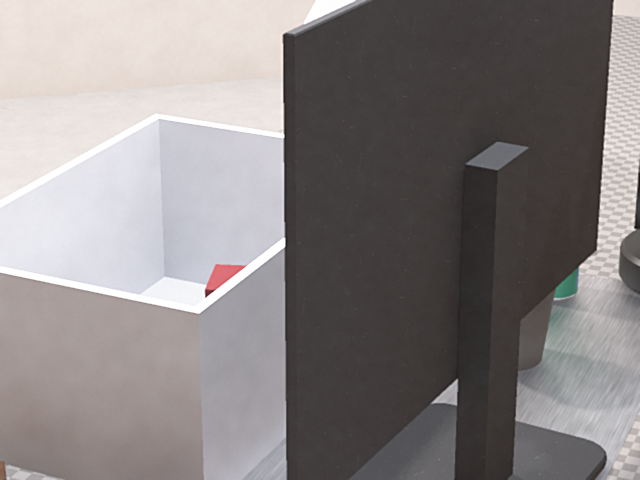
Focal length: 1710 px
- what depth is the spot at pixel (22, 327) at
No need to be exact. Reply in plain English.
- From the viewpoint of this photo, the spot at pixel (22, 327) is 1.3 m away.
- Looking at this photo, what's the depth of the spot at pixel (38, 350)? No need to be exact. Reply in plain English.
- The distance between the lens and the spot at pixel (38, 350) is 1.3 m.
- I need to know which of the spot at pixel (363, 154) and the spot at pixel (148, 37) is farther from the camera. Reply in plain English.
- Comparing the spot at pixel (148, 37) and the spot at pixel (363, 154), the more distant object is the spot at pixel (148, 37).
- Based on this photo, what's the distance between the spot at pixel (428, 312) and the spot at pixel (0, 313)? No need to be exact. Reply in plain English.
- A string stretched from the spot at pixel (428, 312) to the spot at pixel (0, 313) would measure 0.3 m.
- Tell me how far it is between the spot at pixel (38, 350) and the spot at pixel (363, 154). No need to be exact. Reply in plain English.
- The vector from the spot at pixel (38, 350) to the spot at pixel (363, 154) has a length of 0.4 m.
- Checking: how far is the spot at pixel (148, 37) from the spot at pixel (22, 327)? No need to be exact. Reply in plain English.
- The straight-line distance between the spot at pixel (148, 37) and the spot at pixel (22, 327) is 3.2 m.
